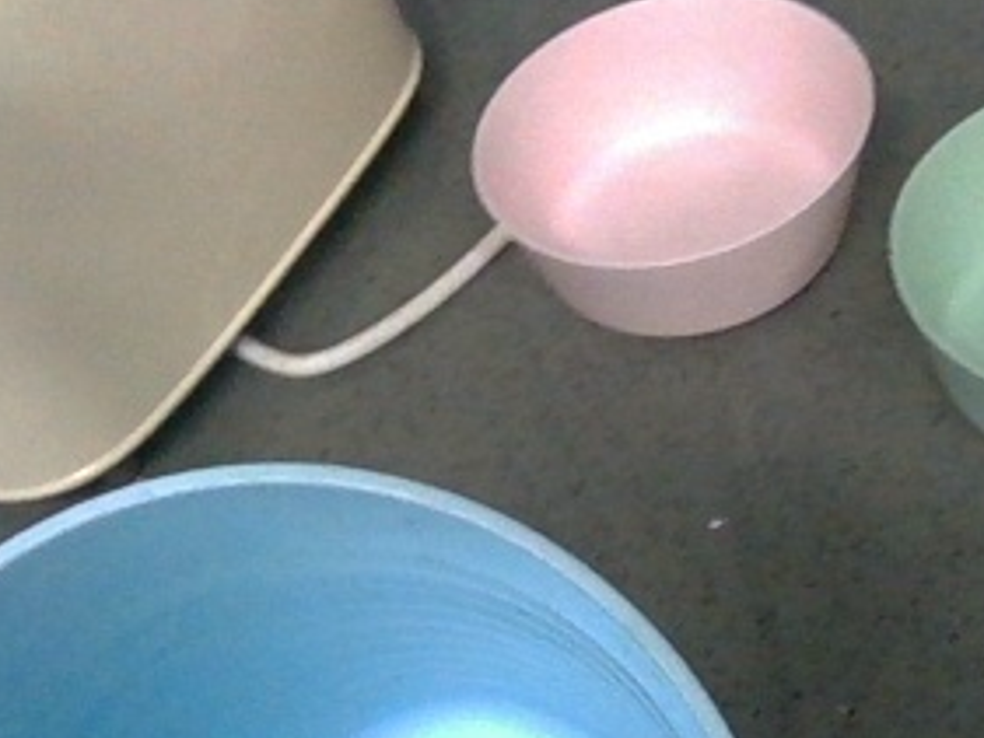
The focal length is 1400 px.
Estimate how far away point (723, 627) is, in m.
0.36
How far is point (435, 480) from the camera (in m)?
0.40
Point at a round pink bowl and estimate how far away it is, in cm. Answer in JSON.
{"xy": [667, 155], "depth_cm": 44.7}
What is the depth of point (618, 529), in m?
0.38
